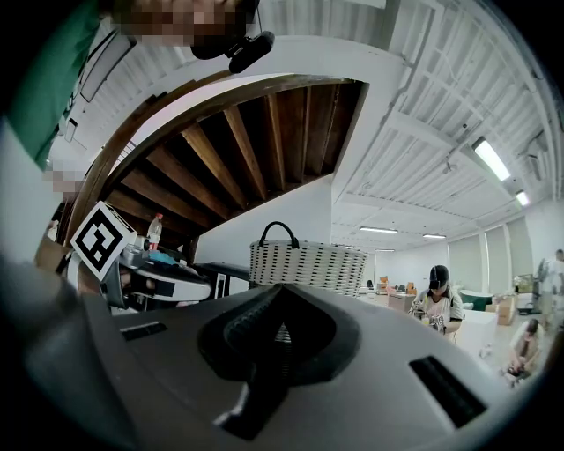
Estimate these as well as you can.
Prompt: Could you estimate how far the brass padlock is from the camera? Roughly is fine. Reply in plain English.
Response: I don't see a brass padlock.

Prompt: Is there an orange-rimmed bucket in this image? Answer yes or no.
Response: No.

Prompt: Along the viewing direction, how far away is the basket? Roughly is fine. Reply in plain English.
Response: Roughly 0.3 metres.

